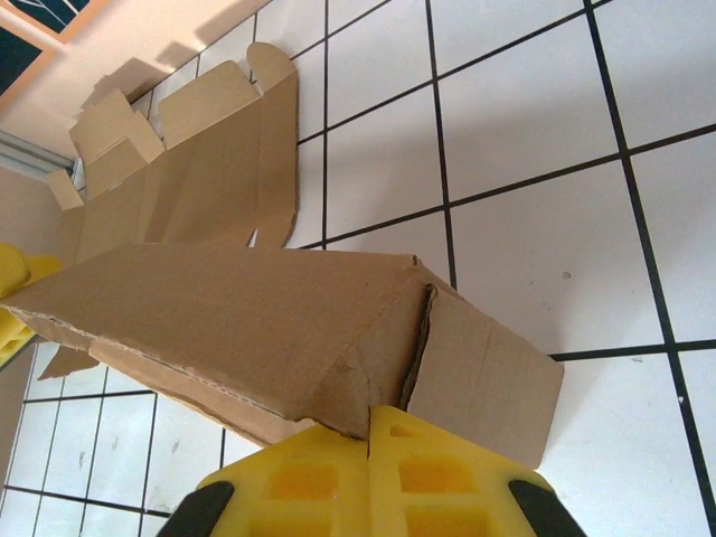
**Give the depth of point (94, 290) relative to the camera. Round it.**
6 inches from the camera.

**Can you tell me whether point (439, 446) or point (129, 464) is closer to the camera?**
Point (439, 446), it seems.

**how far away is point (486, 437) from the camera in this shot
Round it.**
Maybe 6 inches.

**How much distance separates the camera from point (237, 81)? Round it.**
The camera is 17 inches from point (237, 81).

